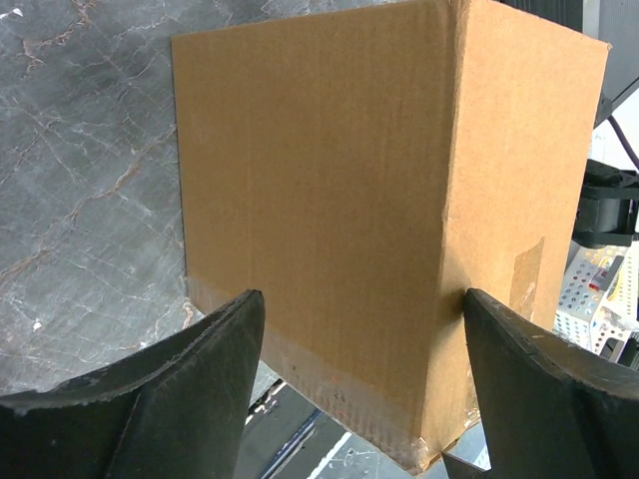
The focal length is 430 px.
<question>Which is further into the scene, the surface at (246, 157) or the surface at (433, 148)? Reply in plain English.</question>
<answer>The surface at (246, 157) is further.</answer>
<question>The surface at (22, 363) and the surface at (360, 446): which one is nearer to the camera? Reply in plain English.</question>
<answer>I'd say the surface at (22, 363).</answer>
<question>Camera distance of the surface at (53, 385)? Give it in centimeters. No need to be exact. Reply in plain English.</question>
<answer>Around 26 cm.</answer>
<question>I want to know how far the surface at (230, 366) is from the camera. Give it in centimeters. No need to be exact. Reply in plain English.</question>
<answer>I'd estimate 11 cm.</answer>
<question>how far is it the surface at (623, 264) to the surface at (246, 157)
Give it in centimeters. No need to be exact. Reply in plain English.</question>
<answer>I'd say 76 cm.</answer>
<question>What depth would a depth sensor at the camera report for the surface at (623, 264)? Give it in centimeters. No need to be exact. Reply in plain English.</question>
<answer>Maybe 70 cm.</answer>
